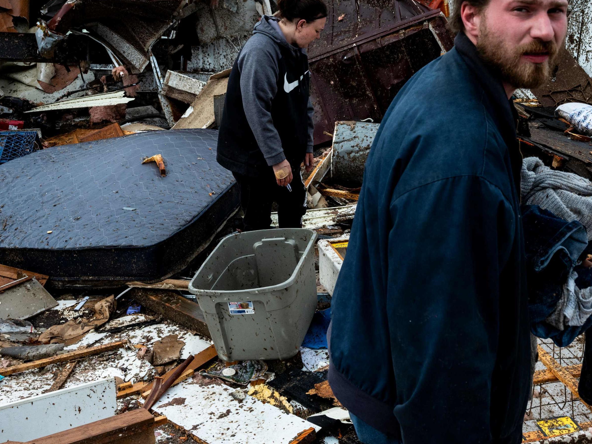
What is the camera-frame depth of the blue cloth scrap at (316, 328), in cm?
309.0
